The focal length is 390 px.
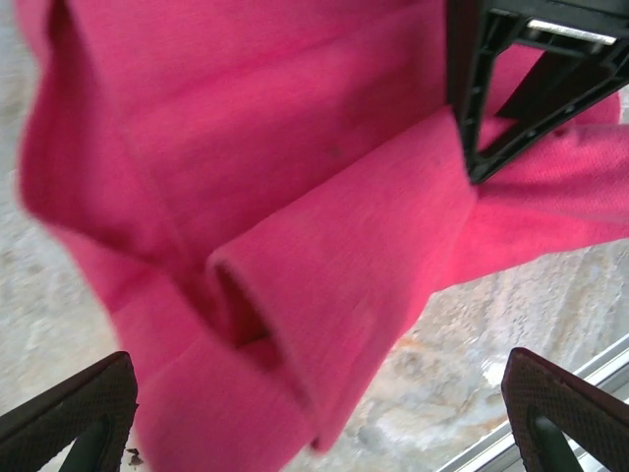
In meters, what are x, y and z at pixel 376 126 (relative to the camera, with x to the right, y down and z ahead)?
(0.032, -0.056, 0.191)

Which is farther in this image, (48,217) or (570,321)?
(570,321)

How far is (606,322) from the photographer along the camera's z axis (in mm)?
251

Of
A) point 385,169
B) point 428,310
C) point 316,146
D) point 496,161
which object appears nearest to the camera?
point 385,169

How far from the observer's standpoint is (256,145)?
6.98 inches

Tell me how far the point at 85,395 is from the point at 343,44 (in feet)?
0.571

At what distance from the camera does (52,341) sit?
200 mm

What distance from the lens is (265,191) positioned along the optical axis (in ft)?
0.593

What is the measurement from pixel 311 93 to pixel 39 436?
16.2 cm

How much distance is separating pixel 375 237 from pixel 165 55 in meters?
0.123

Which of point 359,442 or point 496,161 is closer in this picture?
point 496,161

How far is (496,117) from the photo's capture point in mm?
161

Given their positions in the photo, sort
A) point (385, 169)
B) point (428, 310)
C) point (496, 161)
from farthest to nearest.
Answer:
point (428, 310) → point (496, 161) → point (385, 169)

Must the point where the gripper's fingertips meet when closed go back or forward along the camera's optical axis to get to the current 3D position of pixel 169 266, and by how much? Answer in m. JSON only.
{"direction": "forward", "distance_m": 0.080}

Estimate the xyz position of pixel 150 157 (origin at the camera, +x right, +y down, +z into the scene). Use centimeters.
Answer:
(-7.2, -3.6, 17.0)

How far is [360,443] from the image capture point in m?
0.241

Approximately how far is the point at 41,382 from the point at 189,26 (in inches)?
7.69

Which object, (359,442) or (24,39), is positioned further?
(359,442)

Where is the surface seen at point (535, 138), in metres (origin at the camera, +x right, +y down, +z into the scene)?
(0.087, -0.040, 0.149)

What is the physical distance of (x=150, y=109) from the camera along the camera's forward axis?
0.168 m

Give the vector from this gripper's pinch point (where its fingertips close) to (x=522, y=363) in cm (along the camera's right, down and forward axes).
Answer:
(4.6, -0.5, -0.9)

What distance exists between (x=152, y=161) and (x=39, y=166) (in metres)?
0.049

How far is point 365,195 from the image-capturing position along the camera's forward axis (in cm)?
13.3

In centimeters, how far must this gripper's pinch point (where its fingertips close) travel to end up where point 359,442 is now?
17.5

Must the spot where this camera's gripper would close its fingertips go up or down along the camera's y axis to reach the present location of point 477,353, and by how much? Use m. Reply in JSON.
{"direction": "down", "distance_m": 0.038}

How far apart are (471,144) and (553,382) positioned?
0.104 meters

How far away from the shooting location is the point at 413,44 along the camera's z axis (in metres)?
0.189
